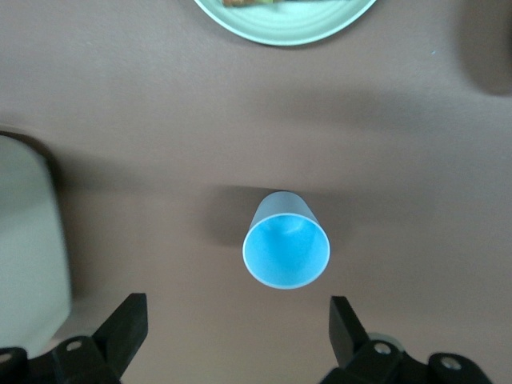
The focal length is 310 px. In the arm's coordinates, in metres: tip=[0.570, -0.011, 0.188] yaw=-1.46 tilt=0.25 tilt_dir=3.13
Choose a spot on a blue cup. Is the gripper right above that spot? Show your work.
Blue cup: at (286, 248)
Where the gripper would land: (253, 195)
Error right in the image ~ 0.035 m
Error up in the image ~ -0.054 m
Image right, in the arm's axes = (cos(yaw), sin(yaw)) = (cos(-1.46), sin(-1.46)) = (0.111, -0.994)
Image up, in the arm's axes = (-sin(yaw), cos(yaw)) = (0.994, 0.111)
Move = error right * image right + error up * image up = 0.035 * (0.111, -0.994) + (-0.054) * (0.994, 0.111) = (-0.050, -0.041) m
New position = tip + move = (0.570, -0.011) + (-0.050, -0.041) = (0.520, -0.052) m
Distance to move = sqrt((-0.050)**2 + (-0.041)**2) = 0.065 m
Lined up (within 0.02 m)? 0.065 >= 0.02, so no
